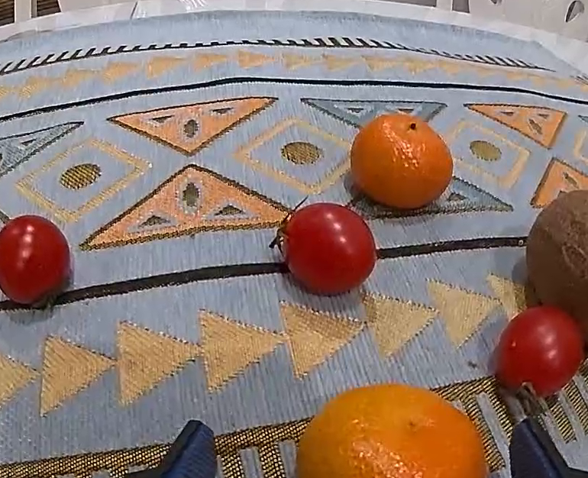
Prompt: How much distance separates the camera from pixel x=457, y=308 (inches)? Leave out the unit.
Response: 6.2

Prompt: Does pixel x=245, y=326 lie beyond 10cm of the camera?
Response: yes

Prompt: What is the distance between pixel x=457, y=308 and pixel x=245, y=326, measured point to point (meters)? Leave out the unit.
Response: 0.074

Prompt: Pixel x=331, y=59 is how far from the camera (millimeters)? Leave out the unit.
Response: 284

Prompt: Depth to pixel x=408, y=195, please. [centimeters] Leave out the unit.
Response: 18.3

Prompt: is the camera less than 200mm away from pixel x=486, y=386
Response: yes

